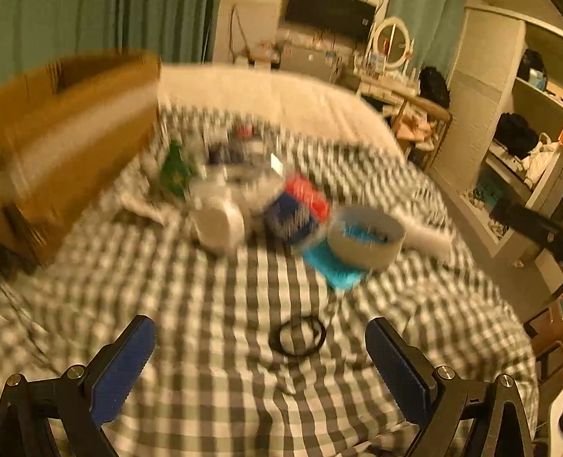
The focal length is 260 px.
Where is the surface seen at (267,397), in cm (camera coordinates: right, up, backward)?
(-0.7, -11.3, -14.5)

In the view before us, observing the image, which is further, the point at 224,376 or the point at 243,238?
the point at 243,238

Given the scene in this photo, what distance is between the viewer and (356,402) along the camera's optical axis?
154 mm

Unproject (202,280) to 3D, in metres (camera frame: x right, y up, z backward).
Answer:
(-0.067, -0.044, -0.207)

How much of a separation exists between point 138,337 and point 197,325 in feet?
0.325

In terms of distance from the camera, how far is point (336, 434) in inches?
5.14

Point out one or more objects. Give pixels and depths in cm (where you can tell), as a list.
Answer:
- white jar (216, 223): 21.5 cm
- black hair tie (297, 335)
- cardboard box (50, 136)
- green packet (175, 169): 24.4 cm
- checked cloth (228, 376): 14.9 cm

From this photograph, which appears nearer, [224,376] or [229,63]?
[224,376]

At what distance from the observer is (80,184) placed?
0.187m

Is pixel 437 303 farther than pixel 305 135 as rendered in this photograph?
No

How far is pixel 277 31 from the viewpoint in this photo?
1.644 m

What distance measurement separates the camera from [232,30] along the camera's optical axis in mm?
1607

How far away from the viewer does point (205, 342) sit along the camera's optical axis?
16.6cm

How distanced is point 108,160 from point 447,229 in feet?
1.505

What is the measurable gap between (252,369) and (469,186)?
2426 mm

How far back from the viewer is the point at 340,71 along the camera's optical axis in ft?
6.008

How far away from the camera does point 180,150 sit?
24.5 cm

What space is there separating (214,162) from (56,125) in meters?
0.189
